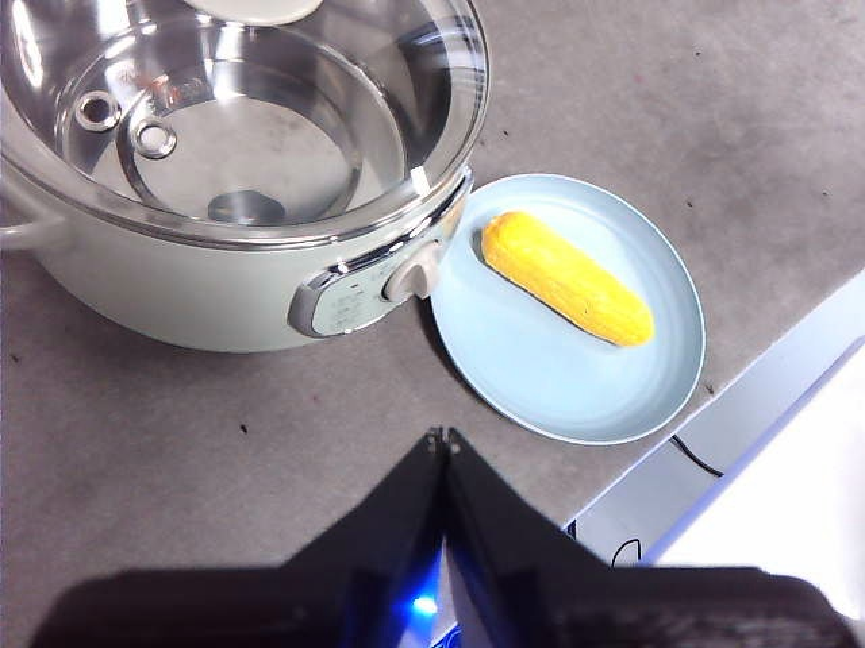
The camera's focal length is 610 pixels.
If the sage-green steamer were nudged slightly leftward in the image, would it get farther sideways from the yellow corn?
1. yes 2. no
1.
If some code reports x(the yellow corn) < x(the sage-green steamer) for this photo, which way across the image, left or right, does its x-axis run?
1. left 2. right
1.
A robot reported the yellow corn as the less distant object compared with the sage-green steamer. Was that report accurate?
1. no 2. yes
1.
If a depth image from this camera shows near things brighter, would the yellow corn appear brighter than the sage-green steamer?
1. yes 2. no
2.
